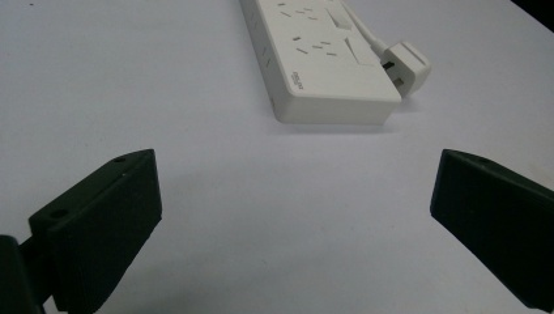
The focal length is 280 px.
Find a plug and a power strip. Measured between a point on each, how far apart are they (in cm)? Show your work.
Plug: pixel (407, 64), depth: about 21.1 cm
Power strip: pixel (329, 83), depth: about 17.9 cm
Gap across the image: about 6.8 cm
Depth gap = 21.1 - 17.9 = 3.2 cm
Distance = sqrt(gap across the image^2 + depth gap^2) = sqrt(6.8^2 + 3.2^2) = 7.5 cm
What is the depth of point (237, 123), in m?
0.169
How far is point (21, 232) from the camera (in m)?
0.107
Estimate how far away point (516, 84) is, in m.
0.330
